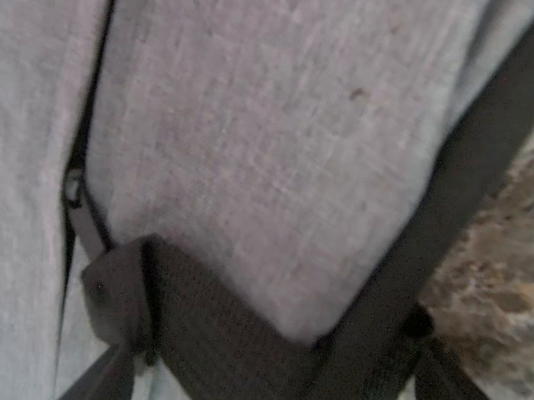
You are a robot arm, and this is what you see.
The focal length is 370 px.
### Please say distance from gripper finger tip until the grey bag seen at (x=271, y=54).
Approximately 72 millimetres.

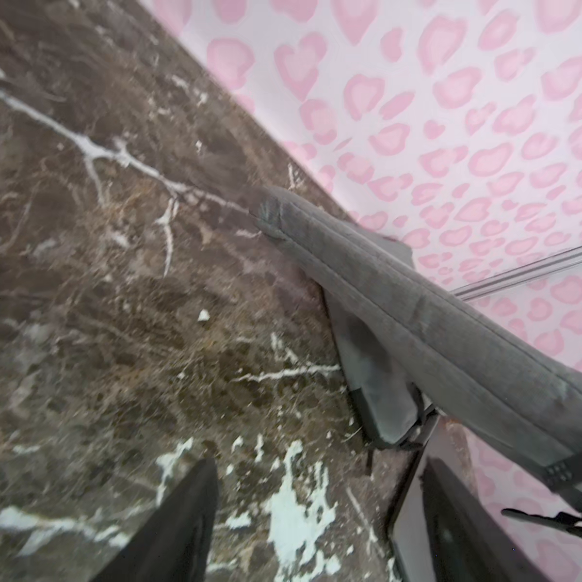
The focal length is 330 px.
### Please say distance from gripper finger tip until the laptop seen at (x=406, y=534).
Approximately 401 millimetres.

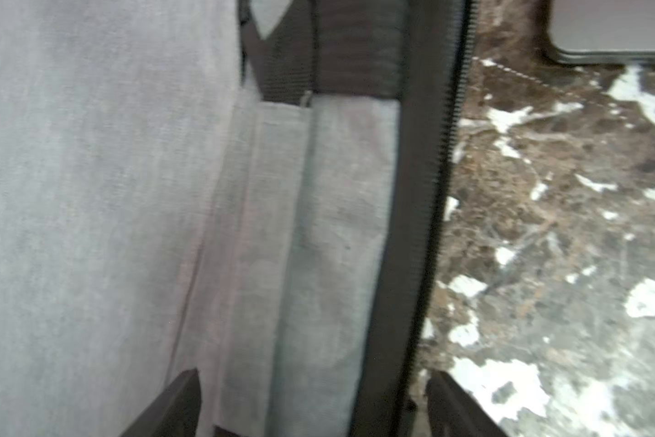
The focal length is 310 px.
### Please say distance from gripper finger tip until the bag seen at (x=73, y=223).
Approximately 133 millimetres.

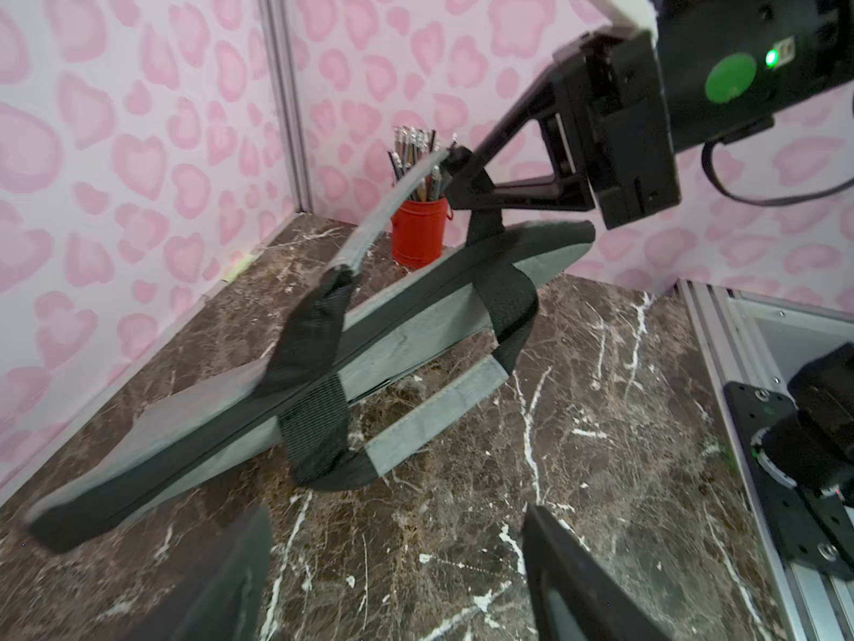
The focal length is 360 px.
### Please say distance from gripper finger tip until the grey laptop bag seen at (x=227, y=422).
Approximately 119 millimetres.

